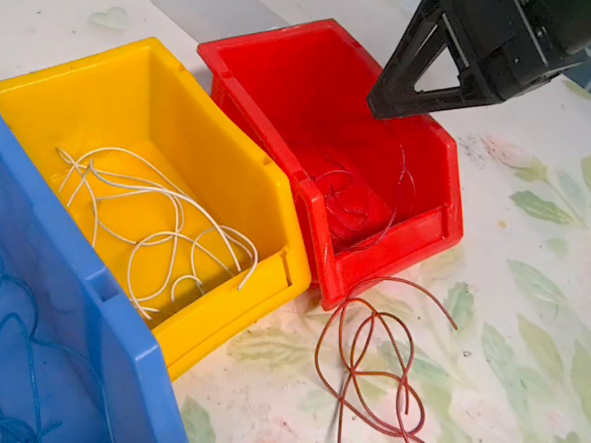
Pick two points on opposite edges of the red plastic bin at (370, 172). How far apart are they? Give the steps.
Real size ≈ 17.9 cm
Opposite edges: (285, 28), (410, 264)
Size in pixels = sqrt((410 - 285)^2 + (264 - 28)^2) = 267 px
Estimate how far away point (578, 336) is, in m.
0.36
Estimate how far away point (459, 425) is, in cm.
30.6
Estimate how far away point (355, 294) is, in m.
0.32
